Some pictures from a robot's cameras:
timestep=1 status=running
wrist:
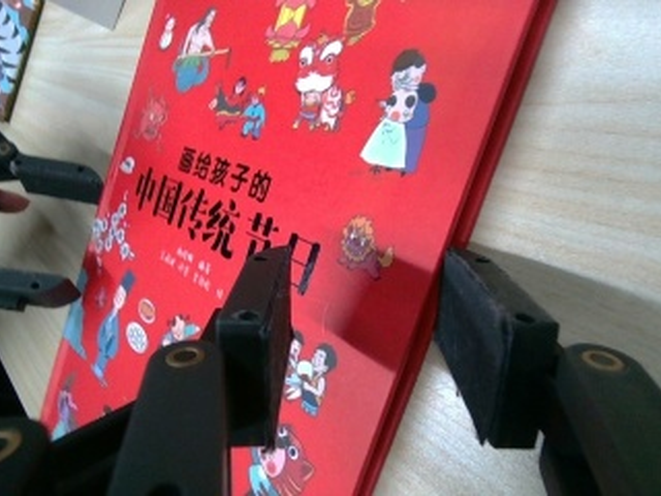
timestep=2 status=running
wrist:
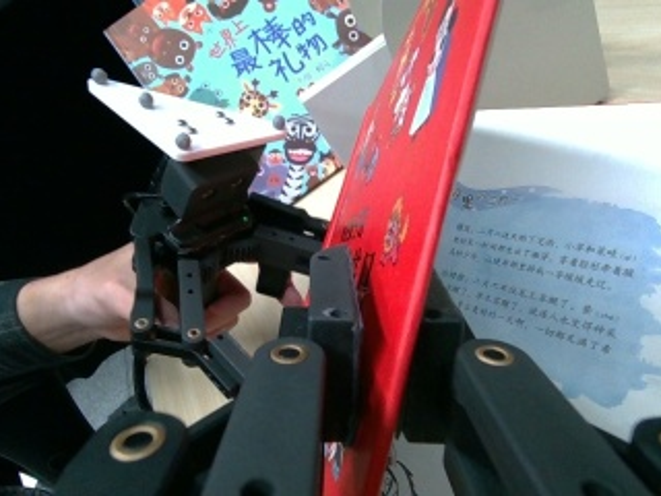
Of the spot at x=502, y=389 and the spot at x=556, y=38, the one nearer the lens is the spot at x=502, y=389.
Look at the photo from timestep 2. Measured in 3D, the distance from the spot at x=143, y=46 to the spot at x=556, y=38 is 368 millimeters.
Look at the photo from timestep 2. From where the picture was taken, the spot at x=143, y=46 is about 439 millimeters away.
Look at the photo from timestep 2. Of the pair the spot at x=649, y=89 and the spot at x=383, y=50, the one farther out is the spot at x=649, y=89.
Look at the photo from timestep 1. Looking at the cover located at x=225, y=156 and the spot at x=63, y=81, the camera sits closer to the cover located at x=225, y=156.
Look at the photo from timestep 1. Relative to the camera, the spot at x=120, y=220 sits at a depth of 196 millimeters.
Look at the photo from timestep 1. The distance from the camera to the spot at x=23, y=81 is 347 millimeters.
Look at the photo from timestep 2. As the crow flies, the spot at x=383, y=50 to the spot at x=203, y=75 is 245 millimeters.
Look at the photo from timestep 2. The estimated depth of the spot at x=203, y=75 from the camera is 452 millimeters.
